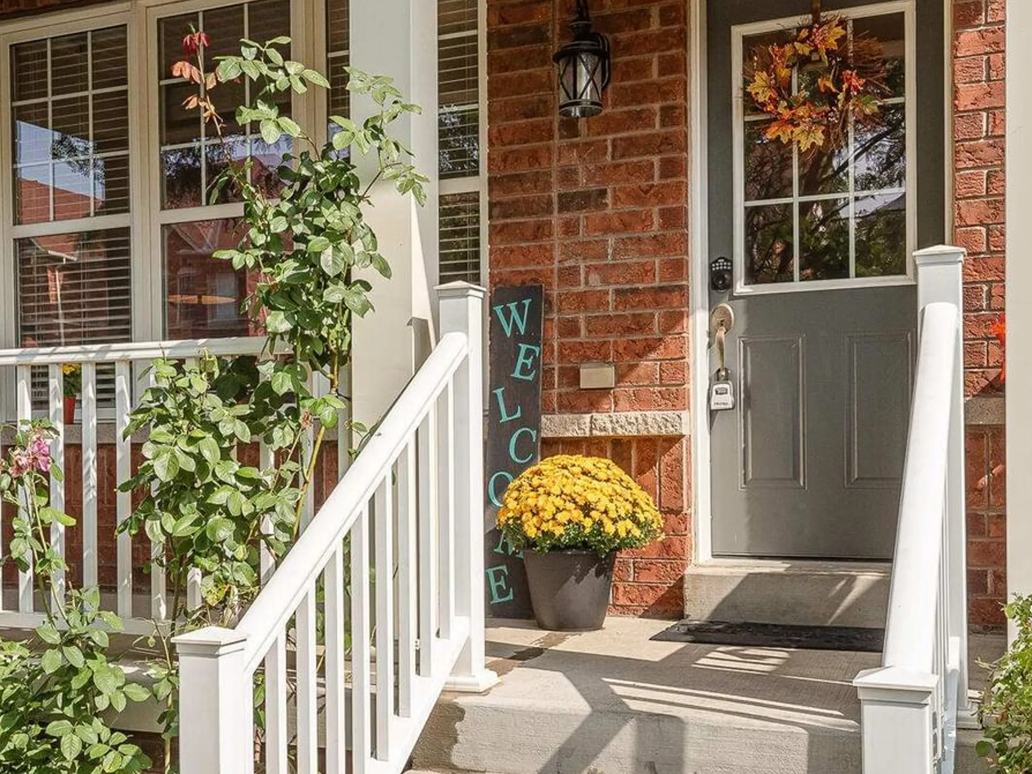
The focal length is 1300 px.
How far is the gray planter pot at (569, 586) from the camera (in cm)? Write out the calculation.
Edges: (522, 557), (615, 557)
Actual span: about 31.3 cm
Span in pixels = 615 - 522 = 93 px
Distance from the camera = focal length * actual span / span in pixels = 1300 * 31.3 / 93 = 437.5 cm
